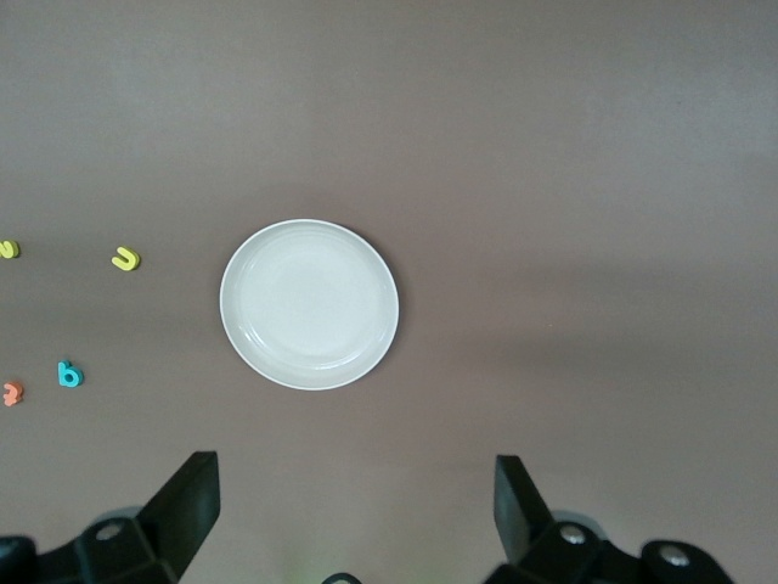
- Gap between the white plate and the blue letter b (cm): 20.3 cm
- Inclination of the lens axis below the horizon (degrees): 75°
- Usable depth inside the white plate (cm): 1.8 cm
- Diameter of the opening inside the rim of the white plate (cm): 18.2 cm
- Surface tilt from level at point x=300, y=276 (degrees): 1°
